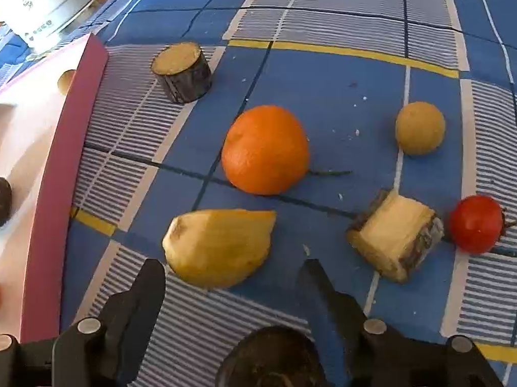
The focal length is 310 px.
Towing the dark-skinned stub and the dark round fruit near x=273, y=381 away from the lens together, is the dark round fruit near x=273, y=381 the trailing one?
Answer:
yes
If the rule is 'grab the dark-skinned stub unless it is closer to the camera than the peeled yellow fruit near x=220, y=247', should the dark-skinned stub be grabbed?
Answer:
yes
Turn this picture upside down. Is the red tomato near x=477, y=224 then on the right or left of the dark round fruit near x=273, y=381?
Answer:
left
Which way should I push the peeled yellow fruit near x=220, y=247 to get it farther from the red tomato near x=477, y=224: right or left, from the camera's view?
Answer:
left
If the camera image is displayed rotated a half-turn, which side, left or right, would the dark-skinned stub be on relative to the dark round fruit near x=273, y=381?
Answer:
right
